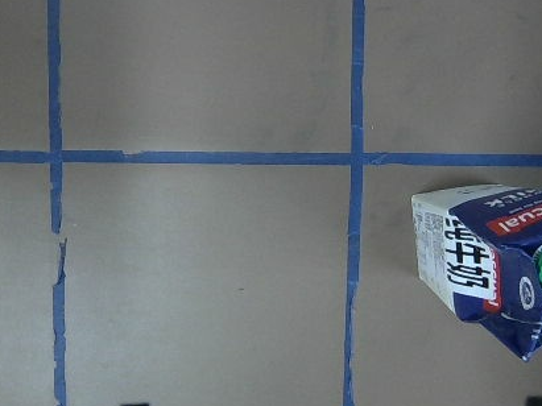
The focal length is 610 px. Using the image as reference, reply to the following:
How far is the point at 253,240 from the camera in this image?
1.672 feet

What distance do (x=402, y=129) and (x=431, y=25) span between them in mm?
86

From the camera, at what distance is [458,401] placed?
0.522 m

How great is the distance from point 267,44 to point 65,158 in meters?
0.189

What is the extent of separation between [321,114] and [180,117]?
114 mm

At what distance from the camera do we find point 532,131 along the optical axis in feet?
1.617

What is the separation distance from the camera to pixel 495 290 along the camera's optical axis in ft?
1.185

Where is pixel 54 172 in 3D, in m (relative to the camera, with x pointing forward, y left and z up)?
(0.507, 0.177, 0.025)

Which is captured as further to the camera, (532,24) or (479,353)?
(479,353)

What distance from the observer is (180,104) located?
49.7 cm

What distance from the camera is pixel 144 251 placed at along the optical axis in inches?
20.20

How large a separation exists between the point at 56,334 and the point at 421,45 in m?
0.385

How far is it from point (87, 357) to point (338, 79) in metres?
0.313

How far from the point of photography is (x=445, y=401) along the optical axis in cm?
52.3

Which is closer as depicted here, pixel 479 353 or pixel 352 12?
pixel 352 12

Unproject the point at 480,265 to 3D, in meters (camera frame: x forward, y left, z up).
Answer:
(0.372, -0.128, -0.038)

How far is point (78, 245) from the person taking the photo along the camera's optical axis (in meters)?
0.514

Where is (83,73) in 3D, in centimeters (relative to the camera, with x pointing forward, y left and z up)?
(49.6, 15.0, 10.5)

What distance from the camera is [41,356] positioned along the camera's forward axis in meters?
0.527

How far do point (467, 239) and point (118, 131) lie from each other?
28.7 centimetres
